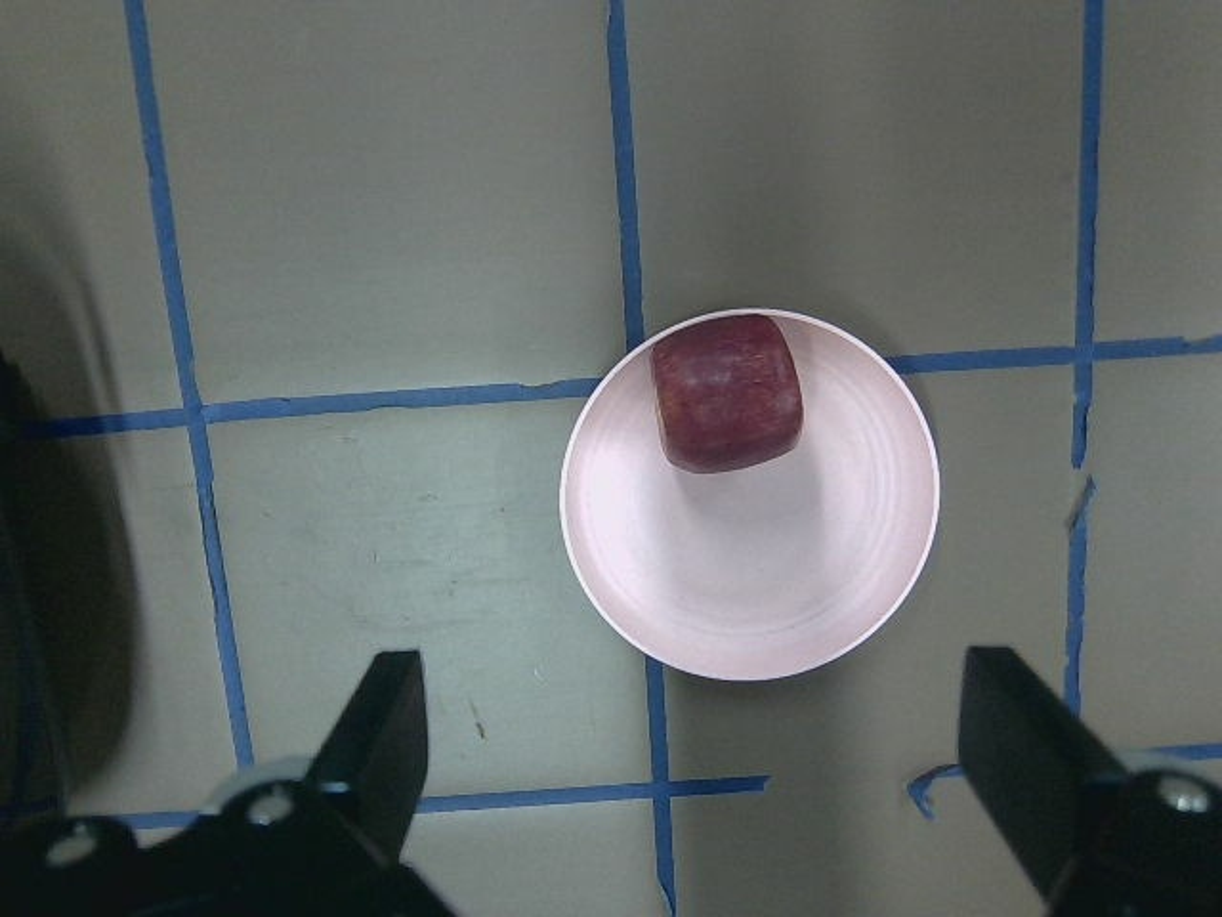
Is the width of the apple smaller than 3 centimetres? (yes/no)
Answer:
no
To put the apple at the plate seen at (749, 574), which way in the frame must it move? Answer with up or down.
Answer:
down
